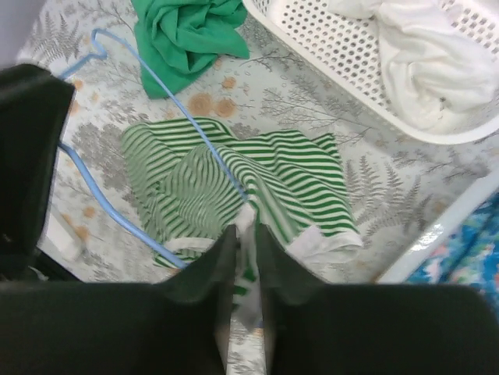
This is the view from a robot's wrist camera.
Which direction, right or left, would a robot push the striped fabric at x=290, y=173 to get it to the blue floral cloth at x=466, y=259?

Right

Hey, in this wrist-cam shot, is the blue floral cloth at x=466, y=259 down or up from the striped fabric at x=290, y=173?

Down

